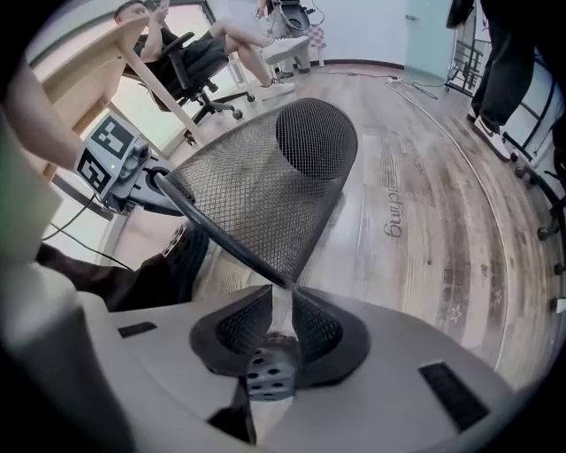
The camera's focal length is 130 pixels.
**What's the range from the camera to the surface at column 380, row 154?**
0.322 meters.

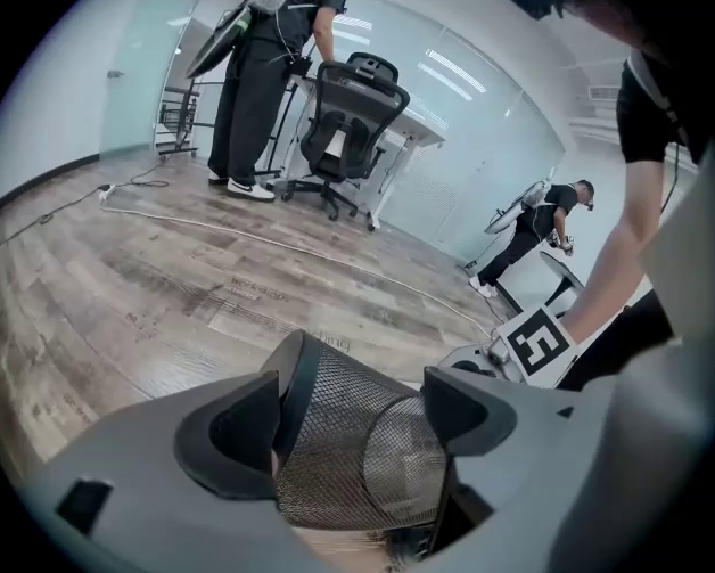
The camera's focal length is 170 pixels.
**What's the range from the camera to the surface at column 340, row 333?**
0.496 meters.

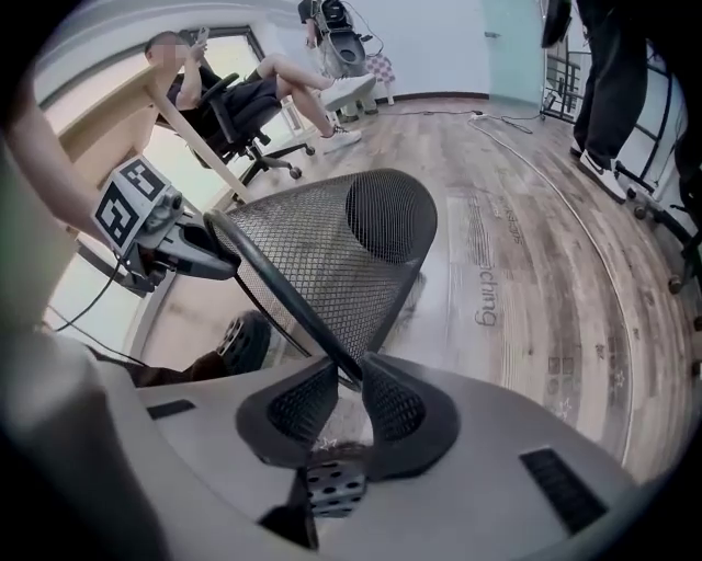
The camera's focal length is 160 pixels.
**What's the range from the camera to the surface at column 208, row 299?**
0.523 meters.

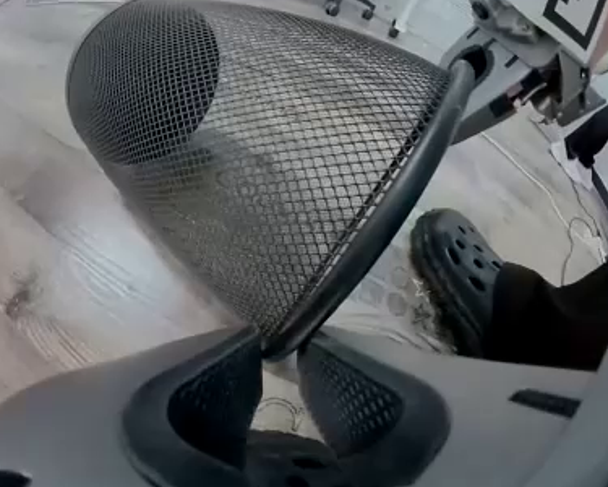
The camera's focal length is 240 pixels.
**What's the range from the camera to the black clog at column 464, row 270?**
0.273 meters.

